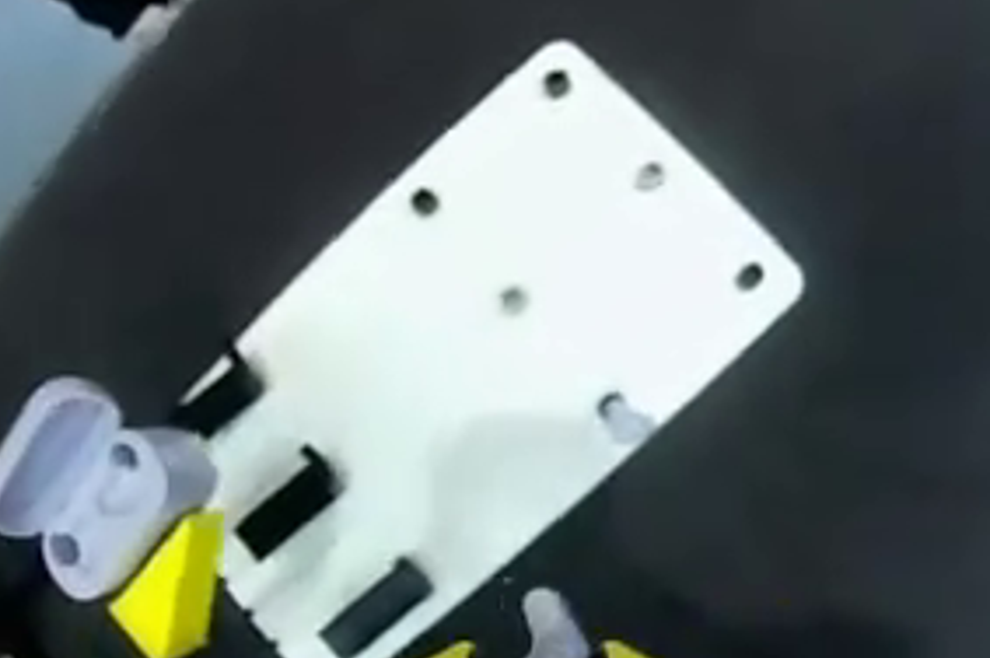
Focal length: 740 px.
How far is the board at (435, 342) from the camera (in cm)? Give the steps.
Actual size ≈ 16.0 cm
Endpoints: (339, 236), (579, 501)
Apparent size = sqrt((579 - 339)^2 + (501 - 236)^2) = 358 px
Distance = focal length * actual size / apparent size = 740 * 16.0 / 358 = 33.1 cm
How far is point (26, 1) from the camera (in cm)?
112.6
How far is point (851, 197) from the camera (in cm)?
30.4
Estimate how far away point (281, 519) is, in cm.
30.0
